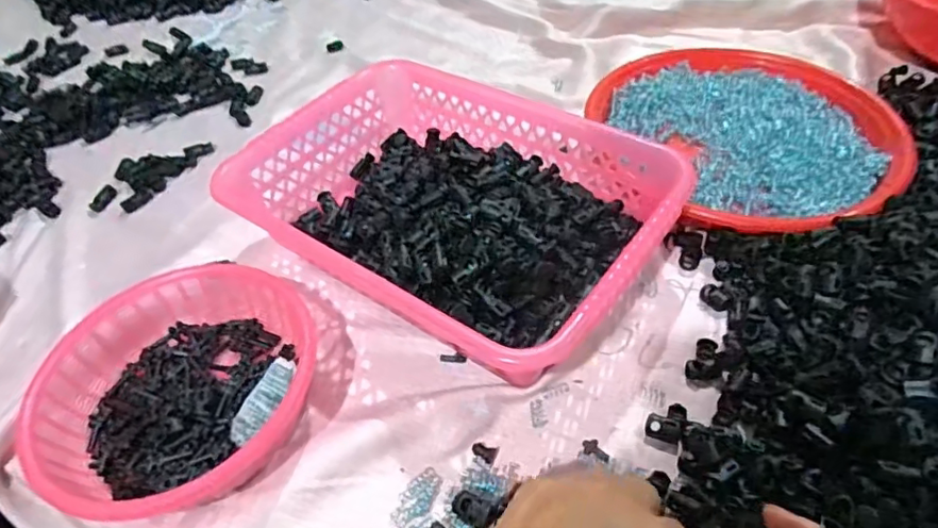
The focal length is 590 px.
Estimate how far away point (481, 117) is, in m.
0.42
